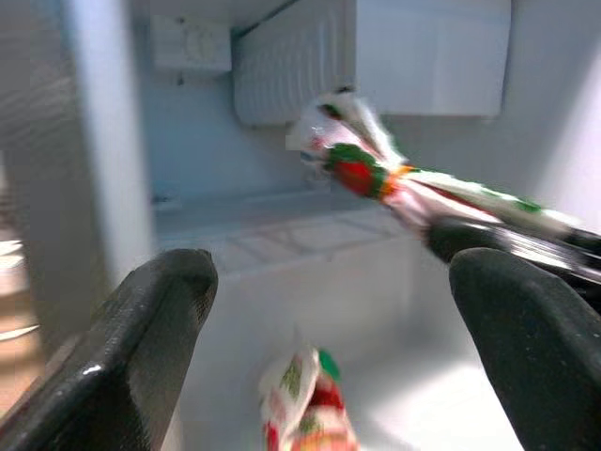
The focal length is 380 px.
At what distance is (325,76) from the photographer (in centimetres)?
30.5

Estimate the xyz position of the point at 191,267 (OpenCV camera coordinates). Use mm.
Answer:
(-25, 9, 84)

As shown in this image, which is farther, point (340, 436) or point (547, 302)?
point (340, 436)

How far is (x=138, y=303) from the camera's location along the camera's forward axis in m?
0.066

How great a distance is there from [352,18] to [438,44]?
0.085m

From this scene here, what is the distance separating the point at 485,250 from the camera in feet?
0.305

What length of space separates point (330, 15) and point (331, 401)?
0.306m

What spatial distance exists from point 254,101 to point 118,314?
38.6 centimetres

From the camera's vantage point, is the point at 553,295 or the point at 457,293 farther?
the point at 457,293

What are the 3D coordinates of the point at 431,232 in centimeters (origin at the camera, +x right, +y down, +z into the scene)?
(6.1, 0.3, 18.3)

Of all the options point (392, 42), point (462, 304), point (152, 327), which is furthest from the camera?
point (392, 42)

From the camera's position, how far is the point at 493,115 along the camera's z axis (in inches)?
14.22

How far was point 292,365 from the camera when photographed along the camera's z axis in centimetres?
30.7

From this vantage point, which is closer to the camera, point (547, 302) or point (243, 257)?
point (547, 302)

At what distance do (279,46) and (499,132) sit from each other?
22.5cm

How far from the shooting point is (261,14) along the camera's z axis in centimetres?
35.4

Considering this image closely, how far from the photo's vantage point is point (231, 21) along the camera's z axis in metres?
0.372

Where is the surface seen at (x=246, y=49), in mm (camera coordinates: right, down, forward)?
(-63, -192, 409)

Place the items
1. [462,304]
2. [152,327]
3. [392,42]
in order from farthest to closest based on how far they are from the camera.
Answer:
[392,42]
[462,304]
[152,327]

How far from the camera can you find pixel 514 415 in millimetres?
75

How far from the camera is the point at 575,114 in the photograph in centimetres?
31.0
